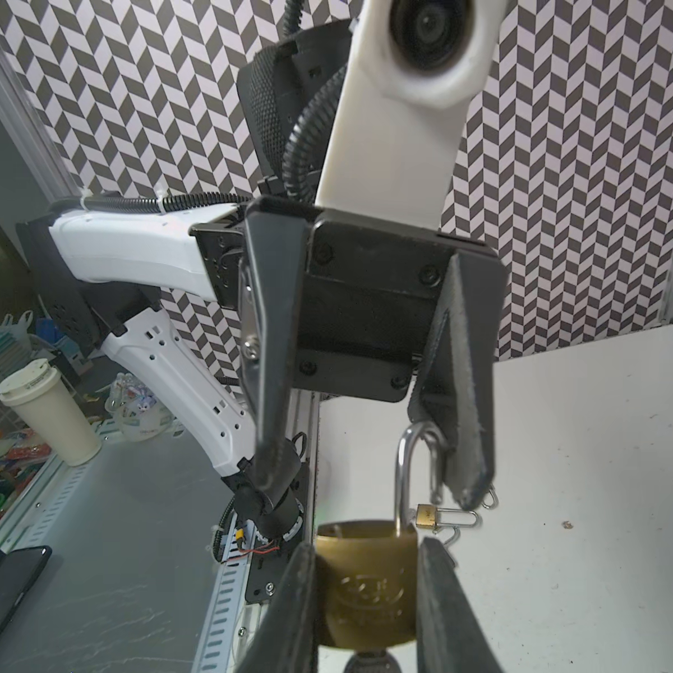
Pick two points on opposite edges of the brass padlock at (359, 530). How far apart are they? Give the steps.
True span ≈ 2.2 cm
Endpoints: (325, 524), (416, 540)
Span in the image = √((416 − 325)² + (540 − 524)²) = 92 px
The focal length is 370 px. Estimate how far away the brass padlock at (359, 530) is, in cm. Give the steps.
Depth = focal length × true span / span in the image = 370 × 2.2 / 92 = 8.8 cm
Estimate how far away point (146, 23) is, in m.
0.477
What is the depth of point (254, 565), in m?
0.489
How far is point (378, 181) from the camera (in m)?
0.137
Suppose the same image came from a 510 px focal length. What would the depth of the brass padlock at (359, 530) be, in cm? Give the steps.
Depth = focal length × true span / span in the image = 510 × 2.2 / 92 = 12.2 cm
